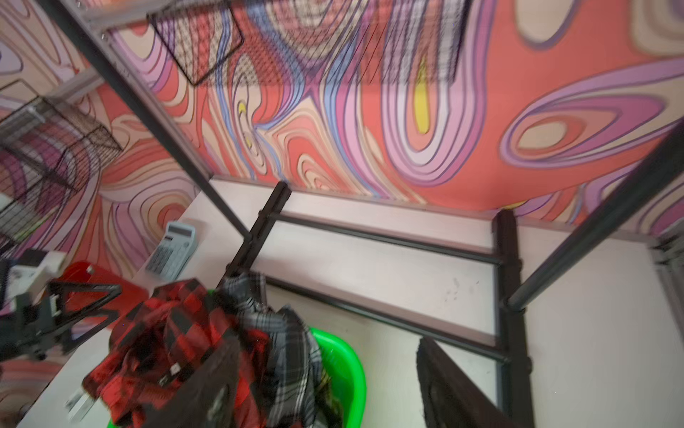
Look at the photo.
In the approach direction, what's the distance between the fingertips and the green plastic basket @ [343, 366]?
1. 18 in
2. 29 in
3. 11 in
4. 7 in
4

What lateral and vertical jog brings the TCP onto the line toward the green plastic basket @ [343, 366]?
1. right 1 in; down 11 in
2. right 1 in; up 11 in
1

